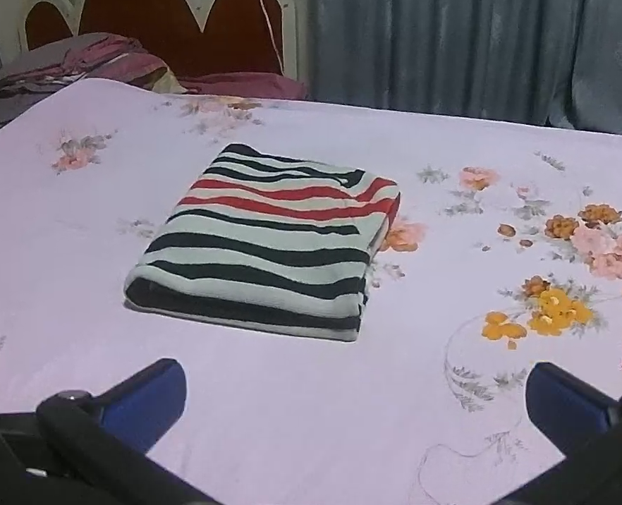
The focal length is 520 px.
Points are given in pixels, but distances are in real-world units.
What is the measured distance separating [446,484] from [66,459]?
10.62 inches

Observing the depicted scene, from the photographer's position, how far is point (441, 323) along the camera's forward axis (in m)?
0.413

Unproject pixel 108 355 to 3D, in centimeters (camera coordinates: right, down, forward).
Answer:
(-16.4, 8.3, 39.5)

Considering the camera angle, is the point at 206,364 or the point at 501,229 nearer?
the point at 206,364

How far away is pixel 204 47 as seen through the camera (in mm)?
1946

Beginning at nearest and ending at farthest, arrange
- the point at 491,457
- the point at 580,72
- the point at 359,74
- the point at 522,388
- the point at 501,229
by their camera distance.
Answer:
the point at 491,457, the point at 522,388, the point at 501,229, the point at 580,72, the point at 359,74

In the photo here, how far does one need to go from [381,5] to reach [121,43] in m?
0.951

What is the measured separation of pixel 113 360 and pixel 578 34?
174.7 centimetres

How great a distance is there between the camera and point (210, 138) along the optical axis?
75.1cm

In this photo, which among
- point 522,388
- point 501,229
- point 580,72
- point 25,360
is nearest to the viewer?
point 522,388

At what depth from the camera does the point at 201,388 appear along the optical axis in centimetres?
36.7

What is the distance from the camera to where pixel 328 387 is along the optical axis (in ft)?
1.197

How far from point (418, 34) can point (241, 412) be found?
65.25 inches

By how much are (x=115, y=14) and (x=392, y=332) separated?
211.2 cm

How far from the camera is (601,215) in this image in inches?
21.33

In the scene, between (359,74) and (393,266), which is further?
(359,74)

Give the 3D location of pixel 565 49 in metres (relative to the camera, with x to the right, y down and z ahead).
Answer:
(0.863, -0.700, 1.544)

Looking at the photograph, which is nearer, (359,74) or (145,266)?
(145,266)

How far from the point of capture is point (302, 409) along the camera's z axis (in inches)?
13.75

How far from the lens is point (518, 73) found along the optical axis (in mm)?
1679

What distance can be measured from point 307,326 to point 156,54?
192.4 centimetres

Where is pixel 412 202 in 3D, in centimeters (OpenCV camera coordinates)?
(11.3, -5.6, 57.7)

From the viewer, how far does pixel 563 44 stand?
5.037 feet
